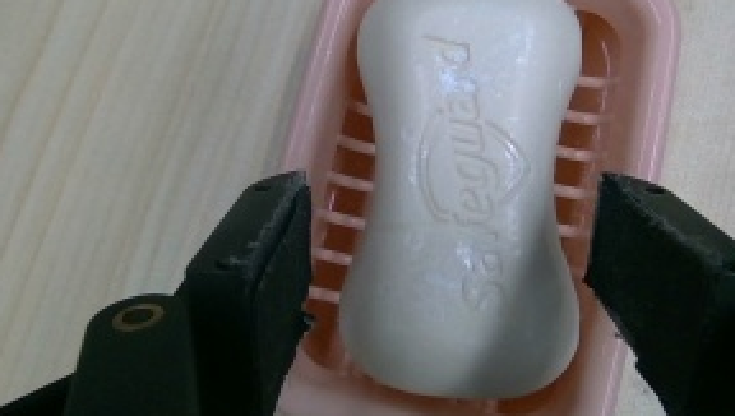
- Depth ordering question: the surface at (710,126) in front of the surface at (601,292) relative to the camera?
= No
- How far away does the pink soap dish at (641,14) sit from the point where this was shot in inches?
= 4.9
- Range to the surface at (445,384) in inches?
= 4.5
- Need depth of the surface at (8,335) from the camera. [inches]
= 6.8
